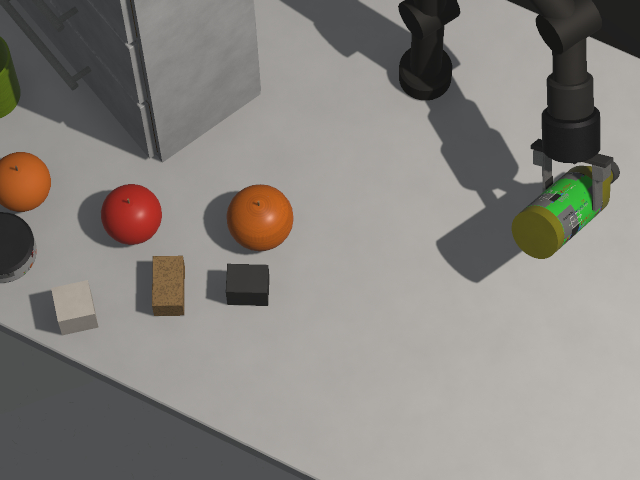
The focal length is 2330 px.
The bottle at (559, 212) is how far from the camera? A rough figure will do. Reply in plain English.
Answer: Around 9 ft.
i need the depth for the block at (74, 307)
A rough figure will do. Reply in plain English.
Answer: 9 ft, roughly.
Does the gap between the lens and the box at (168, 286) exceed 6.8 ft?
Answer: Yes.
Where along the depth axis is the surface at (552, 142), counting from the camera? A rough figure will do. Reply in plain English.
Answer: I'd estimate 9 ft.
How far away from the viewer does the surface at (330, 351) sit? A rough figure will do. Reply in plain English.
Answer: 9 ft or so.
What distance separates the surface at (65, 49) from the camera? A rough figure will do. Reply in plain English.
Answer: Around 10 ft.
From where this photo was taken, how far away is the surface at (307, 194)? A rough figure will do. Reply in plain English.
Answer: Maybe 10 ft.
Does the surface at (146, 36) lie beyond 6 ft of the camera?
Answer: Yes.
